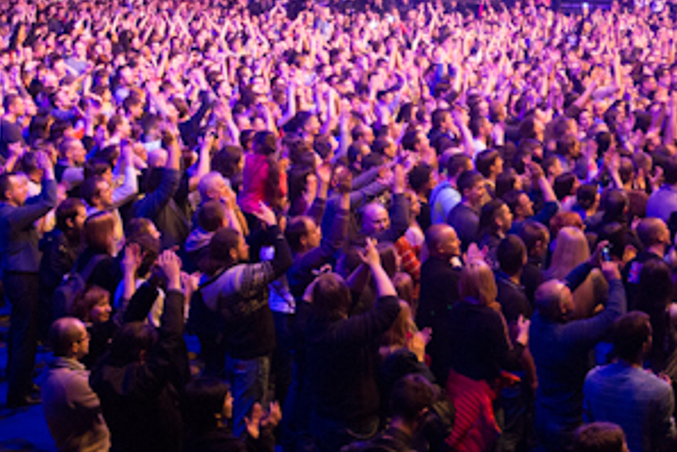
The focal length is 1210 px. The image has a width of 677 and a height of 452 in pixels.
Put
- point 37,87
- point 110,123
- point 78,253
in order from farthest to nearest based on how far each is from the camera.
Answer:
point 37,87
point 110,123
point 78,253

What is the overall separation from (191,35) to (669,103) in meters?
9.62

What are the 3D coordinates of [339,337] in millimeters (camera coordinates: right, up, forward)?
(8, -489, 5357)

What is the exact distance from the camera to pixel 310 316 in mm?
5565

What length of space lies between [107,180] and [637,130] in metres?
4.99

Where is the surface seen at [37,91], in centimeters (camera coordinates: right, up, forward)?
(-345, 155, 1406)

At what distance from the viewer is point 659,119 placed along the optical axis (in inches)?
456

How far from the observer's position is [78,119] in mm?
11210

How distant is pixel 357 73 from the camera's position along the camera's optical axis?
14025 mm

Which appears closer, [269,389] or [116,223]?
[269,389]

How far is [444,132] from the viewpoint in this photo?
33.9ft

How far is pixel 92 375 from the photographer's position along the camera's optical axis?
5235 millimetres

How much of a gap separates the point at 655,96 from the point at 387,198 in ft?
17.3

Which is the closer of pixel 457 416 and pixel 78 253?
pixel 457 416

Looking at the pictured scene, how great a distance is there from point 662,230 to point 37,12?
1667 centimetres

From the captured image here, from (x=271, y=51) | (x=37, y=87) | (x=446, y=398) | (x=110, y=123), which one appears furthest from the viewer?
(x=271, y=51)

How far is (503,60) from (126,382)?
11.6 meters

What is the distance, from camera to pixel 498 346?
5617 millimetres

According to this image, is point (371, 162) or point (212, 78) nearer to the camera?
point (371, 162)

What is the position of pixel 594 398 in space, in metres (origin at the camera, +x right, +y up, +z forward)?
(1.07, -0.72, 5.05)

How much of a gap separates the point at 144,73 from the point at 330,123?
3219mm

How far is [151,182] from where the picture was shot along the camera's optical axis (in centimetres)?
880

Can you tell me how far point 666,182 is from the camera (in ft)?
27.0
